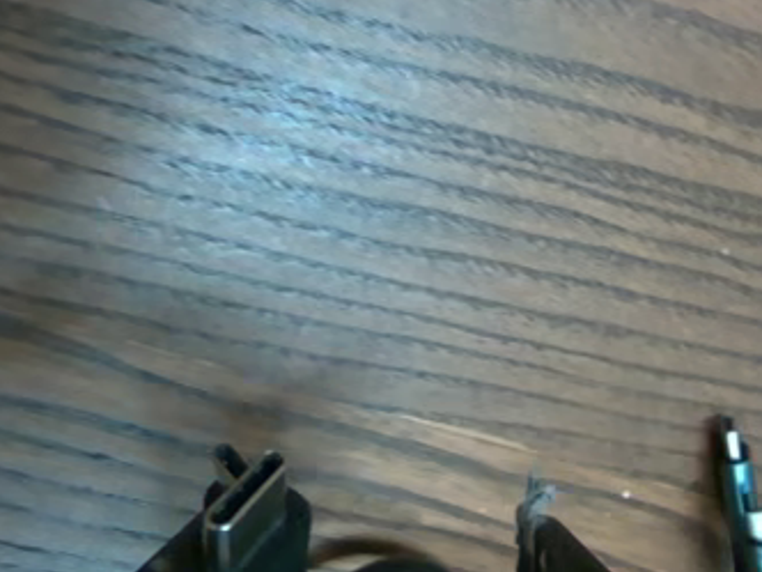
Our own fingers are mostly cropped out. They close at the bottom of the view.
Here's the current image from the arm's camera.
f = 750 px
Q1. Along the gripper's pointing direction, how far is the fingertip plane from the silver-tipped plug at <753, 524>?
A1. Around 7 cm.

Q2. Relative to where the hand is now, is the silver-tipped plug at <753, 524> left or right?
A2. Right.

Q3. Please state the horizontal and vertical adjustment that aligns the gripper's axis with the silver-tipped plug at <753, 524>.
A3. 9 cm to the right; 6 cm down.

